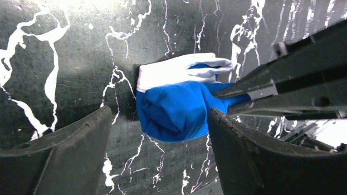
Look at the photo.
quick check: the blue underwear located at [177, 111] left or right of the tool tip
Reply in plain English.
To bring the tool in line with the blue underwear located at [177, 111], nudge it right.
